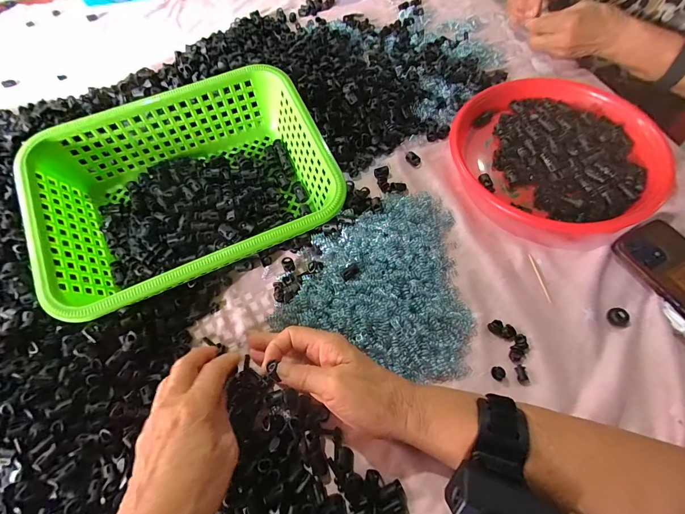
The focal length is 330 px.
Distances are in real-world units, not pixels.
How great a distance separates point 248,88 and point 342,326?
0.307 m

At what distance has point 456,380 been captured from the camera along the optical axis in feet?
1.067

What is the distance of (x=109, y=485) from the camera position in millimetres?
277

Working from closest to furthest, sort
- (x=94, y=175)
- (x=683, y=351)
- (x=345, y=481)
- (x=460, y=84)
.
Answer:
(x=345, y=481)
(x=683, y=351)
(x=94, y=175)
(x=460, y=84)

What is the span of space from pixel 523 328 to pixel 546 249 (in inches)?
3.95

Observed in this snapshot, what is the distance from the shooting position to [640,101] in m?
0.577

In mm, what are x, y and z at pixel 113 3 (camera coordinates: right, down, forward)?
(-492, -545, 713)

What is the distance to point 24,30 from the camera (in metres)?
0.702

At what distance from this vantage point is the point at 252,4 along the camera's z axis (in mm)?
689

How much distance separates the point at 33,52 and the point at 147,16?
0.232 metres

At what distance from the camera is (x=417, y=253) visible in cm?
36.9

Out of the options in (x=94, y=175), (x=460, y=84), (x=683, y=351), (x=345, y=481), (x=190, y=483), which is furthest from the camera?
(x=460, y=84)

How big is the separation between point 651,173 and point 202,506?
0.567 metres

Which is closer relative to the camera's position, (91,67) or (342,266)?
(342,266)

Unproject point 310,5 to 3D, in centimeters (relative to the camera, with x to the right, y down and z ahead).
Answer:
(-6.4, -50.1, 66.1)

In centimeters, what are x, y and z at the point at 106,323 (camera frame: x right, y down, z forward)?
(-24.7, 6.9, 34.7)

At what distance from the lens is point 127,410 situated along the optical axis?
0.308 meters

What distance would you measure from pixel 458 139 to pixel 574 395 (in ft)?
1.065

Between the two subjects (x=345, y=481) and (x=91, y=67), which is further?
(x=91, y=67)

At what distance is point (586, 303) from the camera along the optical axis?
0.349 m

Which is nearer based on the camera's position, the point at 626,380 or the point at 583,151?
the point at 626,380

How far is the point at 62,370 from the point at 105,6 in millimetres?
780

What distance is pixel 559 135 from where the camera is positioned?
0.426 m
